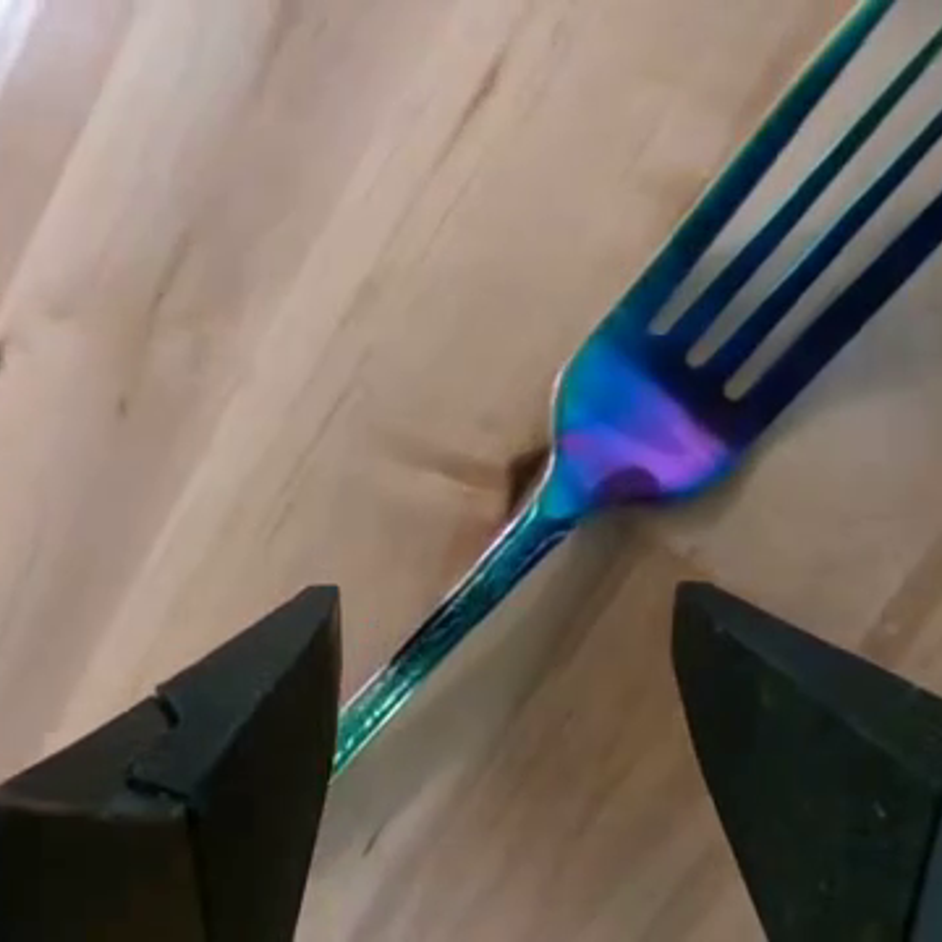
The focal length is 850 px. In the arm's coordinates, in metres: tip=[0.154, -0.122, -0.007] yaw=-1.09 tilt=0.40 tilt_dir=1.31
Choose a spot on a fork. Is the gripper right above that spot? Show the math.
Fork: pixel (642, 440)
Spot straight below the gripper: (531, 605)
Error right in the image ≈ 0.014 m
Error up in the image ≈ 0.023 m
Image right, in the arm's axes = (cos(yaw), sin(yaw)) = (cos(-1.09), sin(-1.09)) = (0.462, -0.887)
Image up, in the arm's axes = (-sin(yaw), cos(yaw)) = (0.887, 0.462)
Move = error right × image right + error up × image up = 0.014 × (0.462, -0.887) + 0.023 × (0.887, 0.462) = (0.027, -0.002) m
Target = tip + move = (0.154, -0.122) + (0.027, -0.002) = (0.181, -0.124) m
Length of the move = √(0.027² + (-0.002)²) = 0.027 m
Lined up (within 0.02 m)? 0.027 ≥ 0.02, so no
